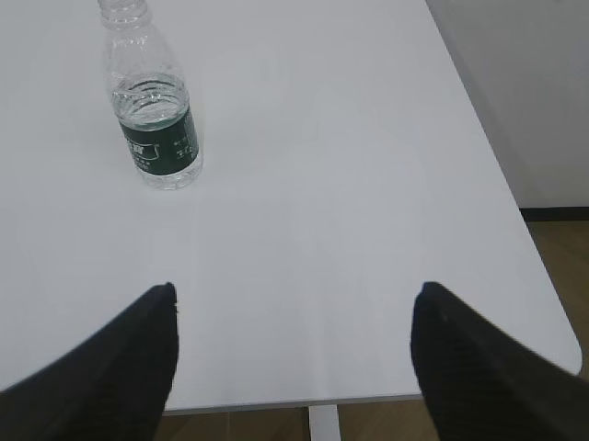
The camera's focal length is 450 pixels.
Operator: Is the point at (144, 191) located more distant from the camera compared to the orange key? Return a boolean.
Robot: I can't answer that: there isn't an orange key in the photo.
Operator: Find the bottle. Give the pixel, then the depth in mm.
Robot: (152, 105), 325 mm
